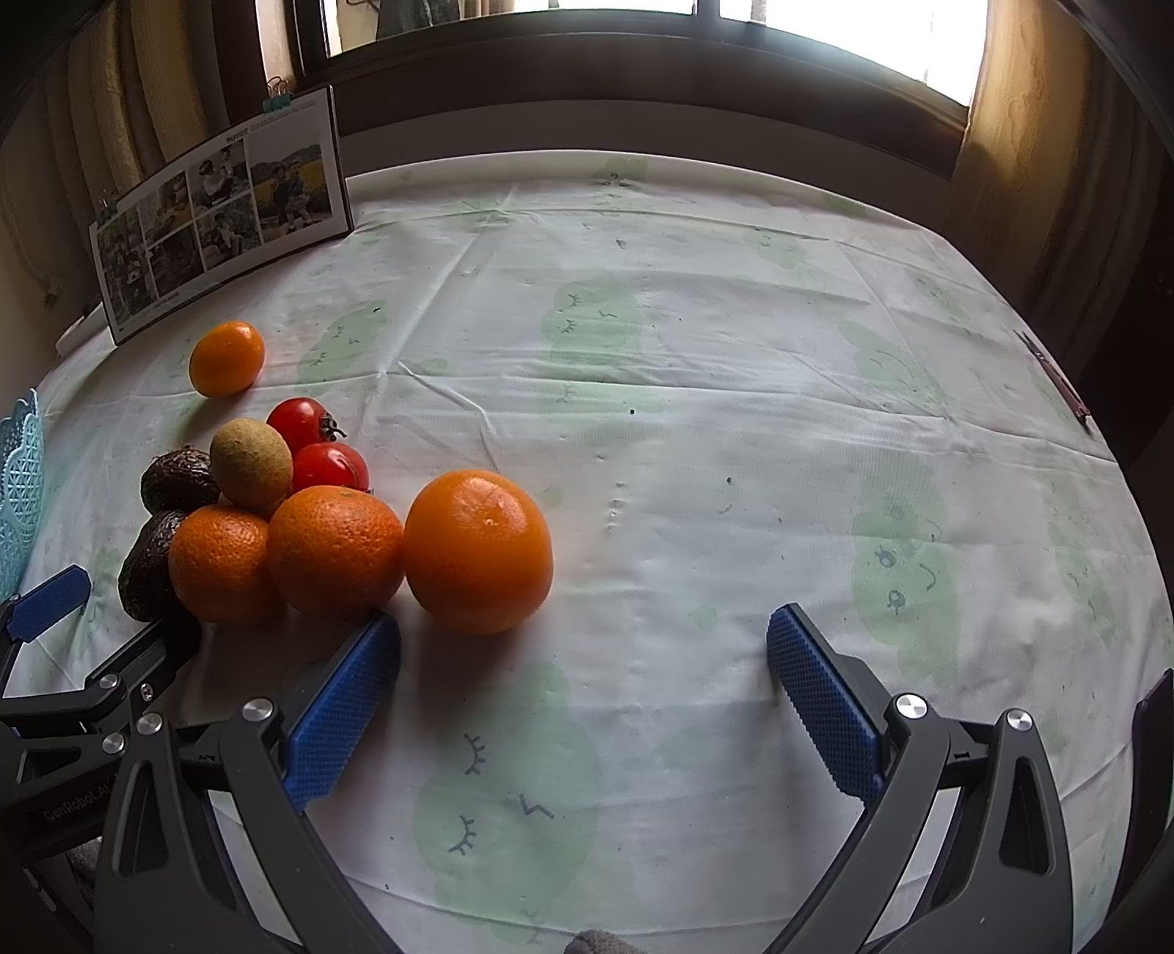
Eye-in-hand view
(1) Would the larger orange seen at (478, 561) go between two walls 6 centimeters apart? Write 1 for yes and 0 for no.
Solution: 1
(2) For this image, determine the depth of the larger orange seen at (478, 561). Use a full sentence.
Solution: The larger orange seen at (478, 561) lies at roughly 9.6 centimeters from the camera.
